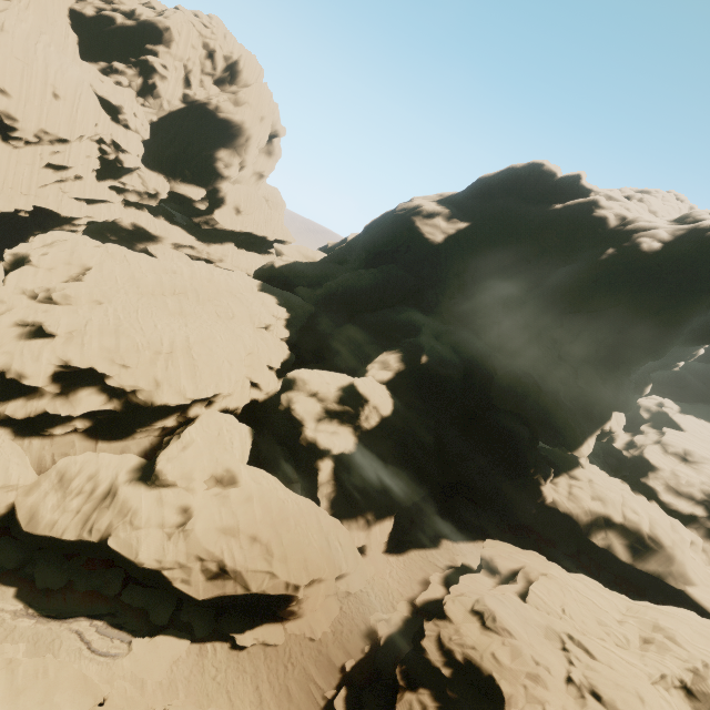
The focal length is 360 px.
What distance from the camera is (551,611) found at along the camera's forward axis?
1989 cm

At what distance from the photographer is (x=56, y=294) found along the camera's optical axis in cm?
2964

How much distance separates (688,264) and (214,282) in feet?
154

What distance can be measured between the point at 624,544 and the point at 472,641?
2291cm

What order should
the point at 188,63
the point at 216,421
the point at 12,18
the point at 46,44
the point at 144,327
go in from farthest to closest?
the point at 188,63 → the point at 46,44 → the point at 12,18 → the point at 144,327 → the point at 216,421

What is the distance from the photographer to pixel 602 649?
59.0 feet

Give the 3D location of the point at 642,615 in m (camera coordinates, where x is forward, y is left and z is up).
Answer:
(20.22, -16.40, -14.82)

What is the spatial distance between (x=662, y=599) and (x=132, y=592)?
1638 inches

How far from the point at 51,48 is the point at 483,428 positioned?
74639 millimetres

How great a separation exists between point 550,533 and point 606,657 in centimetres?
1833

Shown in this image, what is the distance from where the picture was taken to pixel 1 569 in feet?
66.9

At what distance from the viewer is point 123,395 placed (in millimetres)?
25719

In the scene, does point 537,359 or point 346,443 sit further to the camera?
point 537,359

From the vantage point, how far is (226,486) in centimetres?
2342

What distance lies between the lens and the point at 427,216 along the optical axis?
1804 inches

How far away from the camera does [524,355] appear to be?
37500mm

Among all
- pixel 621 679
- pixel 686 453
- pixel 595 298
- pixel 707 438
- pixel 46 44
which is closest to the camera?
pixel 621 679

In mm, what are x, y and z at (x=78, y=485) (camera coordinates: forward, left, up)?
(22391, 17458, -8222)

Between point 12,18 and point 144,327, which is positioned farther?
point 12,18

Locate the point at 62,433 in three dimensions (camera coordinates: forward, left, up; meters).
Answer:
(24.39, 20.08, -5.37)

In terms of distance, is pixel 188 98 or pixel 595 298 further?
pixel 188 98

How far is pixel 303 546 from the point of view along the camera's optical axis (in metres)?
21.8

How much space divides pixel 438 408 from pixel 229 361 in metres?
19.3
